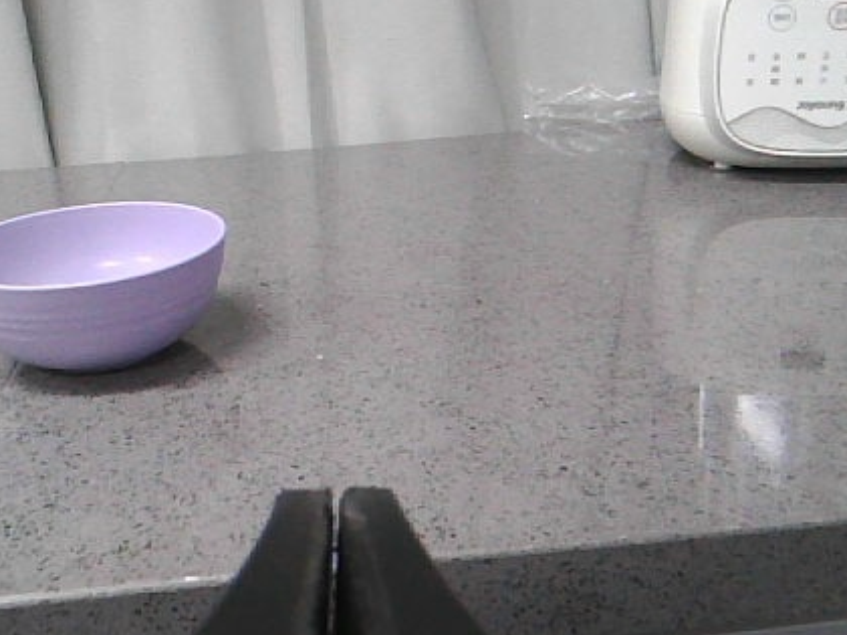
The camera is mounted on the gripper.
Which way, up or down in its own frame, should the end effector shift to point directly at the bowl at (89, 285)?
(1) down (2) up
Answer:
(1)
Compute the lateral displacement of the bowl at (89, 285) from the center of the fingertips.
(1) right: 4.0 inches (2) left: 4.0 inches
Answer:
(2)
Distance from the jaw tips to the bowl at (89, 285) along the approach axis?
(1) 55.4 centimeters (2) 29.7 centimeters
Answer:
(2)
